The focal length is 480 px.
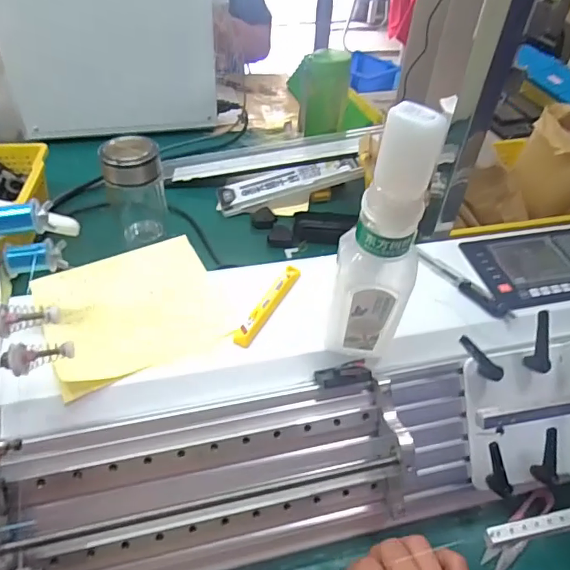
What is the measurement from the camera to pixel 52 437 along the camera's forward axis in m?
0.361

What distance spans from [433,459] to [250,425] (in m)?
0.176

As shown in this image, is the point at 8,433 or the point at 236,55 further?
the point at 236,55

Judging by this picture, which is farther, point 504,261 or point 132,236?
point 132,236

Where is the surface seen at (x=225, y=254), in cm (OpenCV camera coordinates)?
(-8.7, -4.4, 70.7)

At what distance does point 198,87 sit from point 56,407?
0.704 meters

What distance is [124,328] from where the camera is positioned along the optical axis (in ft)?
1.412

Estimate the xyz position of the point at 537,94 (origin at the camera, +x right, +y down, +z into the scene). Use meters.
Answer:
(0.469, -0.354, 0.895)

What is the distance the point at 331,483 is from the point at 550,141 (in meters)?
0.536

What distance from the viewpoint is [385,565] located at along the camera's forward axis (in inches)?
14.84

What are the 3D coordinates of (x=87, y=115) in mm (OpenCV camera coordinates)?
(-370, -318, 904)

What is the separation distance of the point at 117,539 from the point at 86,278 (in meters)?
0.222

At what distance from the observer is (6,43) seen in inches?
30.52

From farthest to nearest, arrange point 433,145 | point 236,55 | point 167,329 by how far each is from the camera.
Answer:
1. point 236,55
2. point 167,329
3. point 433,145

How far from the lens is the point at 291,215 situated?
2.468 feet

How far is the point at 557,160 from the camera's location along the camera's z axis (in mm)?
634

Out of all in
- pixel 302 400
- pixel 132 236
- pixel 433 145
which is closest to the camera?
pixel 433 145

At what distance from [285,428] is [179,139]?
2.403 feet

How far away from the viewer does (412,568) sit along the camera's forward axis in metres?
0.371

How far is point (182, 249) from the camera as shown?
471 millimetres

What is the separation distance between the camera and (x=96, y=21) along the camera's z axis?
818mm

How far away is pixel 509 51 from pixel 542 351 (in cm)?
25.1

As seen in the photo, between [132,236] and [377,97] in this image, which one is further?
[377,97]
